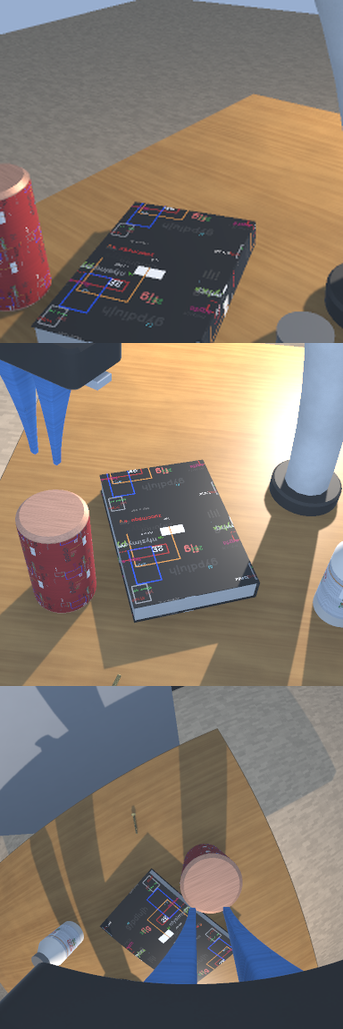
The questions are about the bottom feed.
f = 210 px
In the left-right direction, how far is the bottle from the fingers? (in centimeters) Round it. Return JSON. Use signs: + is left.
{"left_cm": 23}
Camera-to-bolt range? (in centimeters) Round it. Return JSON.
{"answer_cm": 33}
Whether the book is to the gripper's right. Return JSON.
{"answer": false}
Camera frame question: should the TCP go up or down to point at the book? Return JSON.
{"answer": "down"}
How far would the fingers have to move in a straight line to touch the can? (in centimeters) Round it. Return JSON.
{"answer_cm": 7}
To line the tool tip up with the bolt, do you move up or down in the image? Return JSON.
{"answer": "up"}
